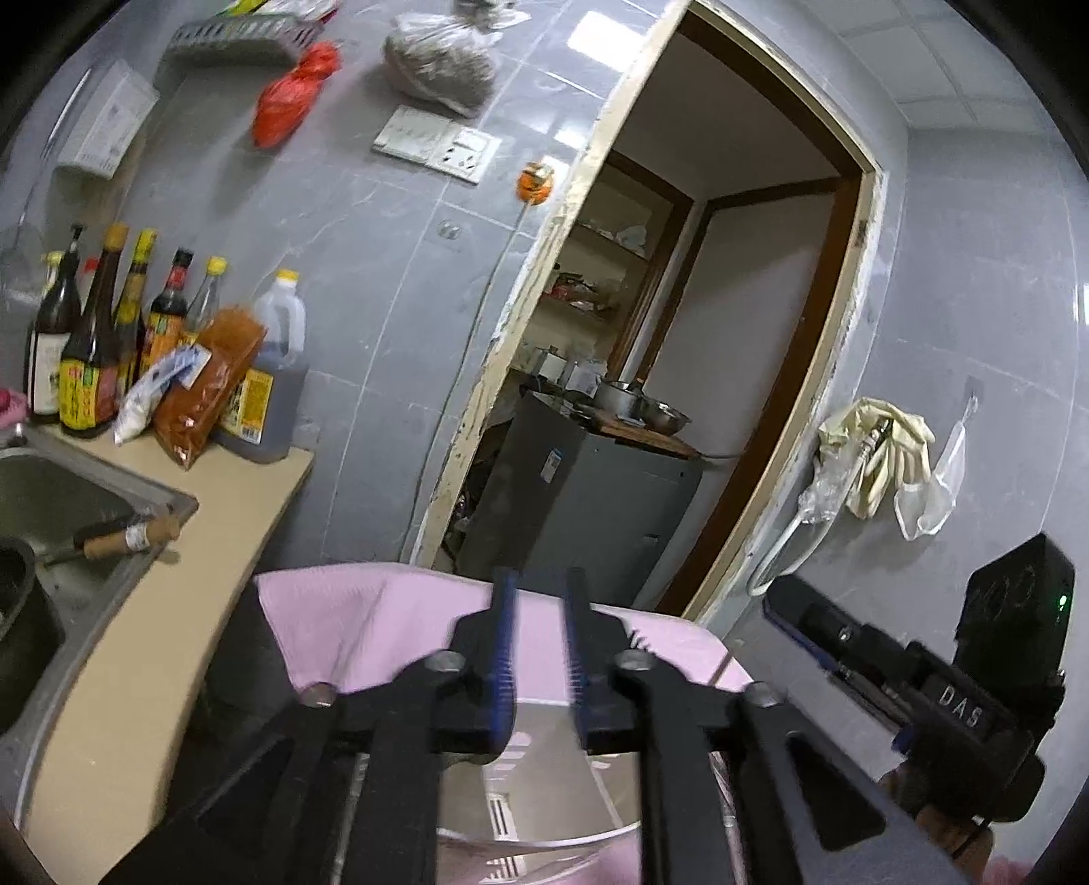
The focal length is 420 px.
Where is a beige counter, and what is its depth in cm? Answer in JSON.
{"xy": [183, 579], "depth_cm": 24.8}
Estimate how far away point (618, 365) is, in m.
1.936
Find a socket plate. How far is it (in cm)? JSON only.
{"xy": [435, 142], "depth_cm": 44.4}
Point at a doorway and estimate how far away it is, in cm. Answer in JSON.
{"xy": [688, 355], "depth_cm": 159.5}
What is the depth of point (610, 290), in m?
1.956
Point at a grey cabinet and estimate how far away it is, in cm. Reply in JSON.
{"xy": [579, 504], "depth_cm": 117.0}
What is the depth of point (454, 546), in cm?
176.7
